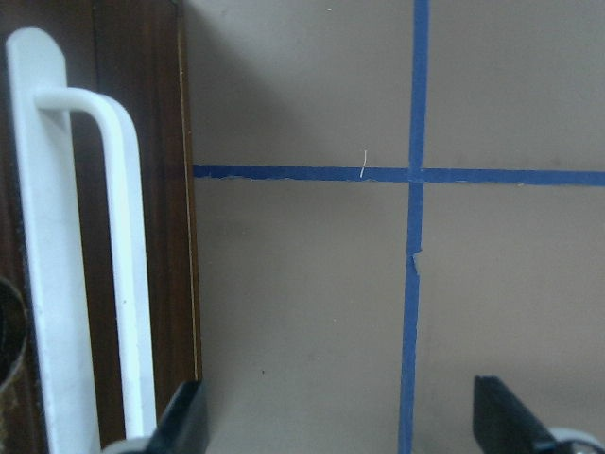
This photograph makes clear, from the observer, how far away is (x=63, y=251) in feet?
0.552

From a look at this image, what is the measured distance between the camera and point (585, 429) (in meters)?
0.313

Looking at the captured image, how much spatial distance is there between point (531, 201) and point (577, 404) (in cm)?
15.0

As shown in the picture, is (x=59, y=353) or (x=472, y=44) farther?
(x=472, y=44)

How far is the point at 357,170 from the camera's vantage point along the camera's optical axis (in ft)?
1.011

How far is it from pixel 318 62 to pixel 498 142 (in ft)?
0.440

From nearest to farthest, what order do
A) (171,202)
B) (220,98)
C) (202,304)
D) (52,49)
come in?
(52,49)
(171,202)
(220,98)
(202,304)

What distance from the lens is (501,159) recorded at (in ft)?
0.971

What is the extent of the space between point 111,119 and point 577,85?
0.283 m

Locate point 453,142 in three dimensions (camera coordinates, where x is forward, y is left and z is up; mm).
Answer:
(298, -99, 56)

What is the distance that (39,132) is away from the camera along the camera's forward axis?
159 mm

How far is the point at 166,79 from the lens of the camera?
280 mm

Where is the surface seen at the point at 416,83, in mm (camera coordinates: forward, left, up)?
(296, -73, 95)

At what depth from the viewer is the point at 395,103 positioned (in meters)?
0.299

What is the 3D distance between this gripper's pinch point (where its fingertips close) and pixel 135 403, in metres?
0.080

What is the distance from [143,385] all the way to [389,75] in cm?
24.0

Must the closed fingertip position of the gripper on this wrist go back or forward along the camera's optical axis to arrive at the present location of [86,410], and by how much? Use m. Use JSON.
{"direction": "forward", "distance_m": 0.022}

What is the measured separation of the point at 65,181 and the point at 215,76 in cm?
16.9

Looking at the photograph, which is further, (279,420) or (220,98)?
(279,420)

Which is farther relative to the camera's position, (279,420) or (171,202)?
(279,420)

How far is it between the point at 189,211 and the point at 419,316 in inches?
7.18

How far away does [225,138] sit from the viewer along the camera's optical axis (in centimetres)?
31.6

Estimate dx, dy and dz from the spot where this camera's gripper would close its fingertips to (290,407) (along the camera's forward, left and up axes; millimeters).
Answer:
(178, 24, -81)

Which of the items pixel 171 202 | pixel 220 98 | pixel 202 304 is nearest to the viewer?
pixel 171 202

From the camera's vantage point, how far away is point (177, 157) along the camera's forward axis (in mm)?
295

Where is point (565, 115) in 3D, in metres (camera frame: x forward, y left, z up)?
(0.288, -0.170, 0.072)

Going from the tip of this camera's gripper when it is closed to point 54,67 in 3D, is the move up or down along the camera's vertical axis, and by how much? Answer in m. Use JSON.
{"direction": "up", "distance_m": 0.120}
